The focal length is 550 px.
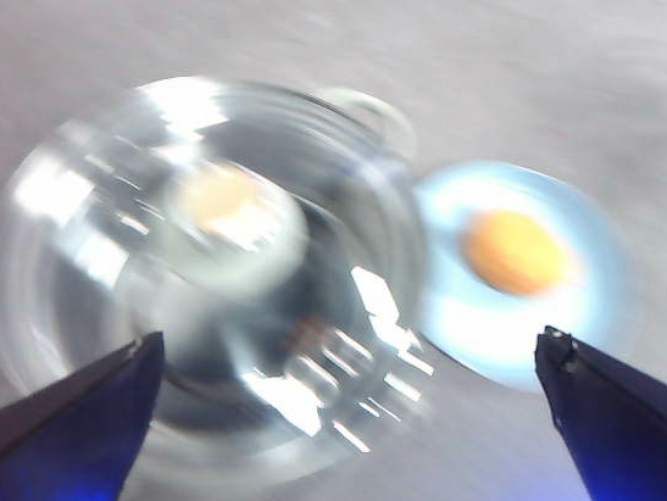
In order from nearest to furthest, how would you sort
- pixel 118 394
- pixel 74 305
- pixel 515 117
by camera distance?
pixel 118 394 < pixel 74 305 < pixel 515 117

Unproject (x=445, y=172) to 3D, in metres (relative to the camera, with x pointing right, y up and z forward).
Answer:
(0.106, 0.074, 0.519)

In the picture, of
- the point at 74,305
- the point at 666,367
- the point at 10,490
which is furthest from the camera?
the point at 666,367

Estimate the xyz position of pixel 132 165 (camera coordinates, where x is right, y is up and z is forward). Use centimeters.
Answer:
(-12.2, 5.2, 34.1)

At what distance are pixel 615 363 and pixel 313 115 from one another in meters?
0.305

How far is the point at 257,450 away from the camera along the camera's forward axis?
0.288 ft

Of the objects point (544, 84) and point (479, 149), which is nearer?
point (479, 149)

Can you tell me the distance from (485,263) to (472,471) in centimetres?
38.5

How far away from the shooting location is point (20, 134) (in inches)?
19.18

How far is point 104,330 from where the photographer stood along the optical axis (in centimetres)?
36.2

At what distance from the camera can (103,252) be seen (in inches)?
13.72

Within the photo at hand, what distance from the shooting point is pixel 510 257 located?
0.435 m

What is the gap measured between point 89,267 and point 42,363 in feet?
0.240

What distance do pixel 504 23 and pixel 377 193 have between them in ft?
1.193

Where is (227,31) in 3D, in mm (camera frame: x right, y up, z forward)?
(-107, 222, 560)

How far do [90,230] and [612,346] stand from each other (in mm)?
410

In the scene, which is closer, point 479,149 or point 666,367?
point 666,367

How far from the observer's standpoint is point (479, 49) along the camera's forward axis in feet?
1.931

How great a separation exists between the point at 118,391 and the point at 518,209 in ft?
1.523

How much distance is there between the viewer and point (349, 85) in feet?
1.800

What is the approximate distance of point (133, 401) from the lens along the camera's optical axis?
98 mm

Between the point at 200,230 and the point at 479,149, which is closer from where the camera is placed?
the point at 200,230

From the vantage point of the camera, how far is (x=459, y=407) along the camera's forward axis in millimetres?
92
